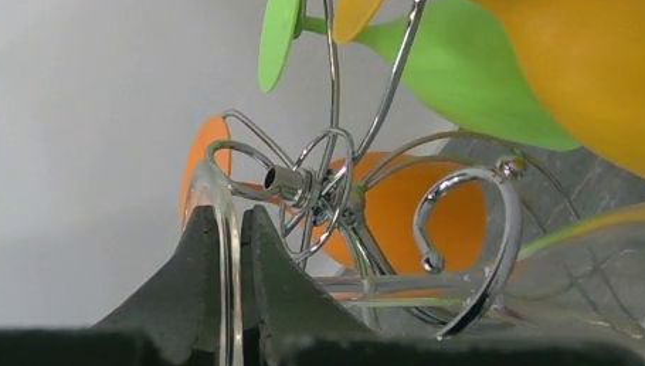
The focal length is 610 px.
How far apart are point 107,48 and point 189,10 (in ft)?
0.330

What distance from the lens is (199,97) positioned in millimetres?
686

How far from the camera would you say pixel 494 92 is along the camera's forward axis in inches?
11.38

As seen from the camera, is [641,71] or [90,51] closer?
[641,71]

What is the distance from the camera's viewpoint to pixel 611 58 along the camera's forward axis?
0.228 metres

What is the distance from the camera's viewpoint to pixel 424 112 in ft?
2.428

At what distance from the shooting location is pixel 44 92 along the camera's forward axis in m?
0.650

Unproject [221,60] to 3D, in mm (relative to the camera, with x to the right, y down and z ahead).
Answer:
(-111, -134, 658)

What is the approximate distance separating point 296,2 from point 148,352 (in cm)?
25.4

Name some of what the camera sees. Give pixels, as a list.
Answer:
- wine glass (621, 295)

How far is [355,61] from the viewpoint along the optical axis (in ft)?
2.247

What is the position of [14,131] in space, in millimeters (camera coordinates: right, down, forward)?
(-362, -60, 678)

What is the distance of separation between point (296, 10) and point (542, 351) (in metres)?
0.255

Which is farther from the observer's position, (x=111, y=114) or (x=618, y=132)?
(x=111, y=114)

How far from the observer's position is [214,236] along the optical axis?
0.118 meters

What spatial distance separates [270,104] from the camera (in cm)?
70.6

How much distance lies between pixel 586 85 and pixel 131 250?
716 millimetres

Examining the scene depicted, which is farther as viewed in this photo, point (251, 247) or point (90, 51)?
point (90, 51)
